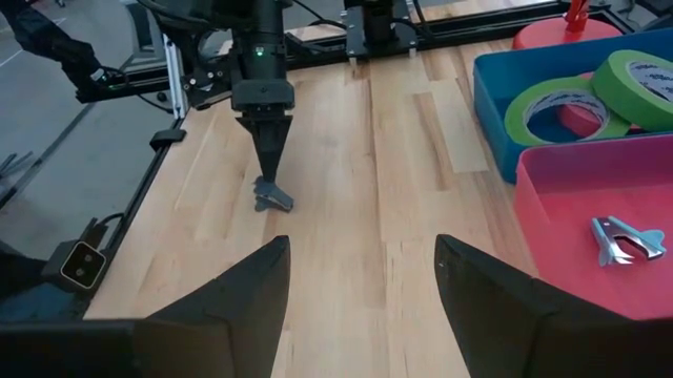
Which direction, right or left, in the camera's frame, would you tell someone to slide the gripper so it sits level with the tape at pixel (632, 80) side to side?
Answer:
right
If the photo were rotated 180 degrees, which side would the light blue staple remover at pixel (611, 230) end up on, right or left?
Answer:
left
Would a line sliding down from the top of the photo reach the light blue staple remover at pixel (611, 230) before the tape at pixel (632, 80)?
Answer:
no
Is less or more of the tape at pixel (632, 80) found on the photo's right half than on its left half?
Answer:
more
